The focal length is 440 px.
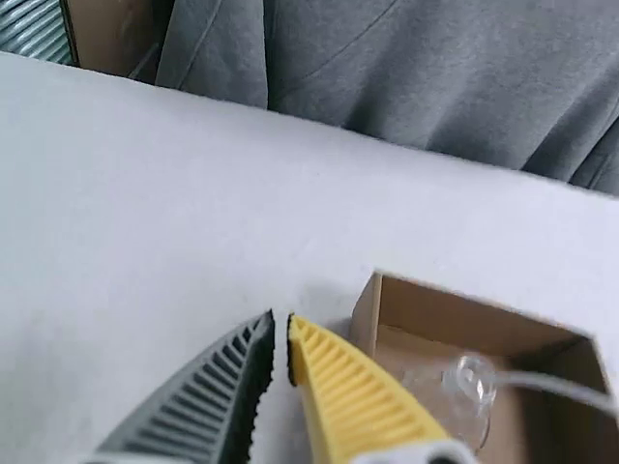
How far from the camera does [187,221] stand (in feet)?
1.105

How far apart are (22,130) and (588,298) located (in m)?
0.496

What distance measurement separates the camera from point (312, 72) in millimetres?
432

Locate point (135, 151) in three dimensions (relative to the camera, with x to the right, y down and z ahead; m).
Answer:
(-0.151, -0.071, 0.377)

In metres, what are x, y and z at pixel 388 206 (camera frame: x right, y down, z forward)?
(0.071, -0.025, 0.399)

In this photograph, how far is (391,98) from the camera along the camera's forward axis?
434 millimetres

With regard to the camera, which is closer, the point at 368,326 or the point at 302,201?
the point at 368,326

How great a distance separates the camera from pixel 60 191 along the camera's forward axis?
13.05 inches

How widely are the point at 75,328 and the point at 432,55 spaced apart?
1.176ft

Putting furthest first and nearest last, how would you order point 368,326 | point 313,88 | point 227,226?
point 313,88 > point 227,226 > point 368,326

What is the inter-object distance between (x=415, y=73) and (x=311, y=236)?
189 mm

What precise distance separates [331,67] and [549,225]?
263mm

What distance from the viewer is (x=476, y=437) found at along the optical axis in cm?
26.4

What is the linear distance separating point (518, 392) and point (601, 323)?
120 millimetres

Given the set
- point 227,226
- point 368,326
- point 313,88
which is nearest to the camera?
point 368,326

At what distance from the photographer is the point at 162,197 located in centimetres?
34.9

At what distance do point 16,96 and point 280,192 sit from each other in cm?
25.4

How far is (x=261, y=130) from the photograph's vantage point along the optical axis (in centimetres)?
43.4

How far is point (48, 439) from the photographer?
22.5 centimetres

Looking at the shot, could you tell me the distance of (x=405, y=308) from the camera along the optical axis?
29.6 cm

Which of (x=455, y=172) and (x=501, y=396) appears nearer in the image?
(x=501, y=396)

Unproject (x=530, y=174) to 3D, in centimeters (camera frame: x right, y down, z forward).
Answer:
(24.5, -6.6, 48.8)

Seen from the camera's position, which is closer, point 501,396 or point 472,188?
point 501,396
